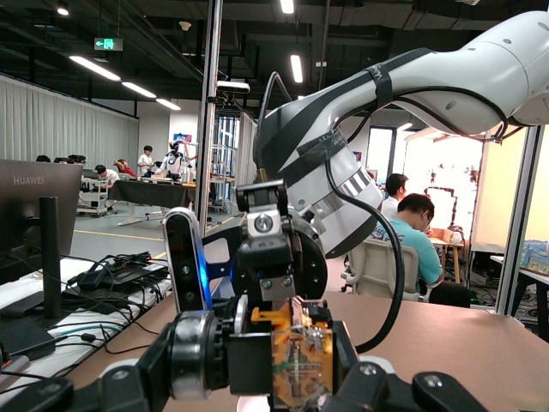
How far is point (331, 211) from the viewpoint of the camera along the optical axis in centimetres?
38.4

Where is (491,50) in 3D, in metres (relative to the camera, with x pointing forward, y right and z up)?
(0.394, 0.257, 0.191)

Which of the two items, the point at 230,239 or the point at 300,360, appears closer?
the point at 300,360

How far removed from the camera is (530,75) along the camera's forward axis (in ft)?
1.30

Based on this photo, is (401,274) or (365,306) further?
(365,306)

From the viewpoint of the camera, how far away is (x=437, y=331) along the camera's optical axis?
3.474 feet

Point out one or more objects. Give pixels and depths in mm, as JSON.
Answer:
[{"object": "switch", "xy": [303, 360], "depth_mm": 134}]

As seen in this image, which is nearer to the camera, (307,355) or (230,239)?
(307,355)

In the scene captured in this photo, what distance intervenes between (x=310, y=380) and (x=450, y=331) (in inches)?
44.56

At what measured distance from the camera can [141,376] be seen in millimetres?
115

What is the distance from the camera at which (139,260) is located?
4.334 ft

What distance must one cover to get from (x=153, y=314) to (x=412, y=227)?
5.823ft

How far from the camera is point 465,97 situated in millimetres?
389

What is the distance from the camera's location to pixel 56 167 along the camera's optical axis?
3.372 feet

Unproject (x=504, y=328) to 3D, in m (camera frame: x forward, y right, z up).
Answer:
(1.139, 0.787, -0.410)

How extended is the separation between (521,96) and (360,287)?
5.953 feet

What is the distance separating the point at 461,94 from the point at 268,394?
1.290ft

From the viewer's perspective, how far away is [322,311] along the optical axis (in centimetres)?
15.4
